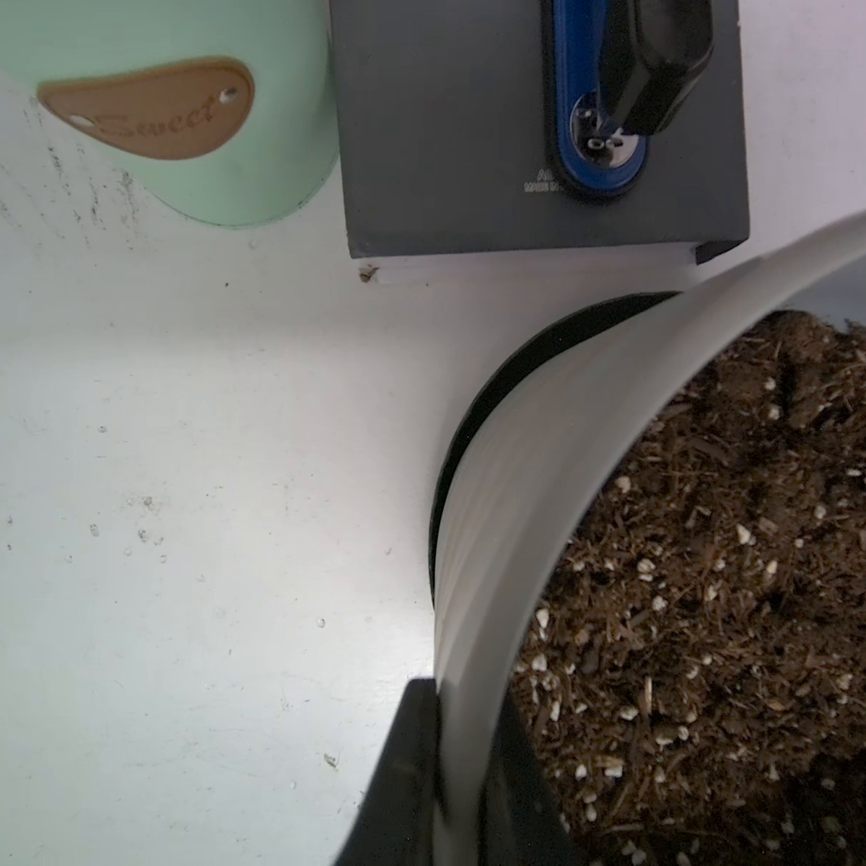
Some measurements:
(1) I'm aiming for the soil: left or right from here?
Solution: Right
